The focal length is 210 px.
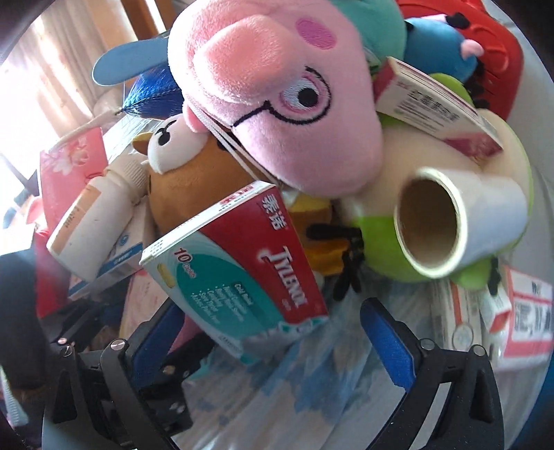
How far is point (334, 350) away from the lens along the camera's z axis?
13.6 cm

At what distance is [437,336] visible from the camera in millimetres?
101

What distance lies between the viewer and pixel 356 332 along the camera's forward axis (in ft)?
0.456

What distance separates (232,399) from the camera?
0.127 meters

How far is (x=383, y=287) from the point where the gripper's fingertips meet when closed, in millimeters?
87

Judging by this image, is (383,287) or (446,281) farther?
(383,287)

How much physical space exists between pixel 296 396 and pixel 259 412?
0.104 ft

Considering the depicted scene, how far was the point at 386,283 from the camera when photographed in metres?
0.148

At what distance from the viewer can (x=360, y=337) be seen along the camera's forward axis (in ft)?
0.448

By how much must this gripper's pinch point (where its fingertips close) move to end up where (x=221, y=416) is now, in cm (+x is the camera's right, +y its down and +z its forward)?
(-4.2, 10.7, -0.9)

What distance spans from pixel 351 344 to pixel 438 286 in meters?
0.078

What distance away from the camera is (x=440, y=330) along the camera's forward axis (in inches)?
3.98

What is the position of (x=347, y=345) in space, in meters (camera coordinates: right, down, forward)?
(0.055, 0.082, 0.136)

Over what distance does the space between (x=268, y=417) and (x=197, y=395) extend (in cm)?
6.0

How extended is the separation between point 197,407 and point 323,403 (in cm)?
10.1

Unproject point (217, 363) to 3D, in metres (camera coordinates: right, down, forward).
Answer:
(-0.043, 0.101, 0.143)

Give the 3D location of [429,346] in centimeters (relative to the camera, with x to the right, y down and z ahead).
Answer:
(6.5, 4.6, 6.2)

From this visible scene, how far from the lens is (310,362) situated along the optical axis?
0.134 meters

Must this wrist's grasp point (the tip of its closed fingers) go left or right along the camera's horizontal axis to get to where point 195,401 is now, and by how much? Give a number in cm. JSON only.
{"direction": "left", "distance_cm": 6.5}

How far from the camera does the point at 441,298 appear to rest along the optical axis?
111 millimetres

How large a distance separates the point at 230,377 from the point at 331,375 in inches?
3.01

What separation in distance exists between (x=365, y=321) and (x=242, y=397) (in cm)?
10.8
